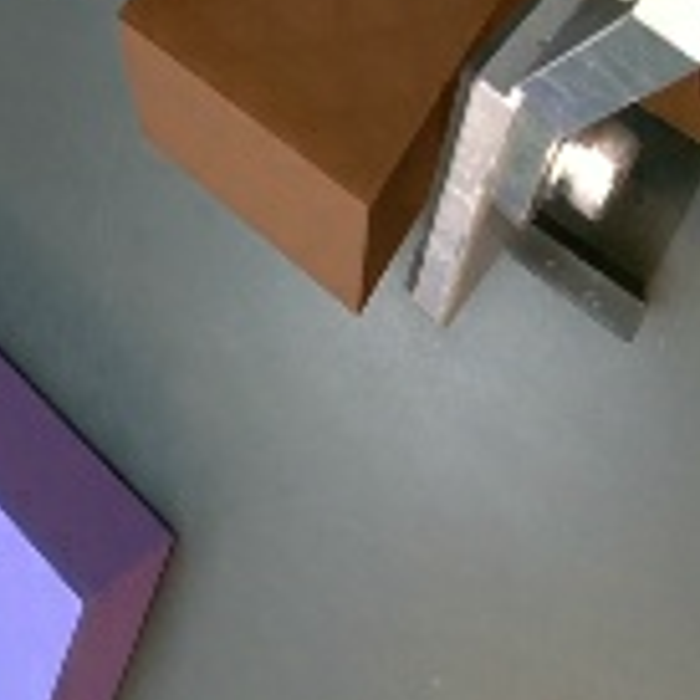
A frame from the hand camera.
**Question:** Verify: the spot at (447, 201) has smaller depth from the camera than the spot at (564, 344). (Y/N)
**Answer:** Y

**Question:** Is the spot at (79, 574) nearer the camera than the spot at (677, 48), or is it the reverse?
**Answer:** The spot at (677, 48)

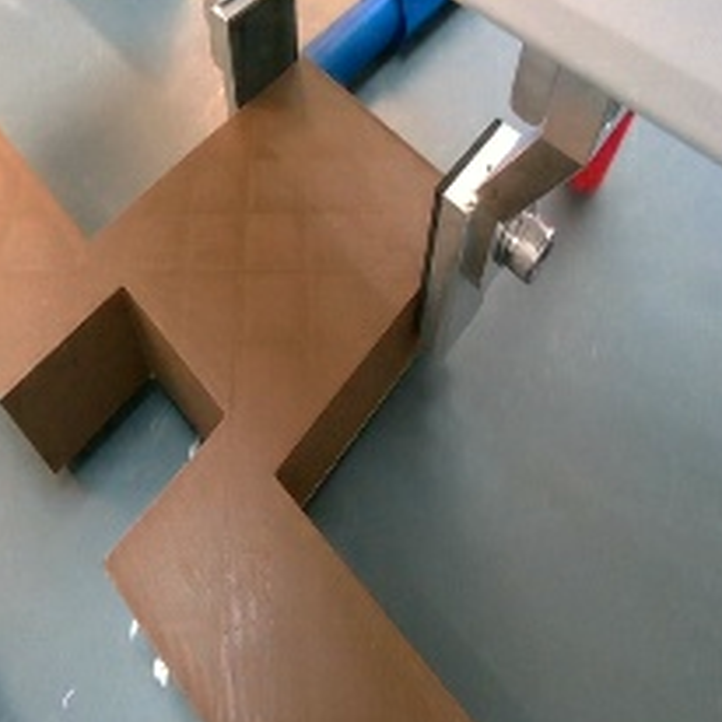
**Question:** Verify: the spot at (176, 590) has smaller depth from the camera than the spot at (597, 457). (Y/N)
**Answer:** Y

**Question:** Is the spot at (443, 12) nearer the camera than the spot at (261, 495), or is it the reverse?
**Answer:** The spot at (261, 495)

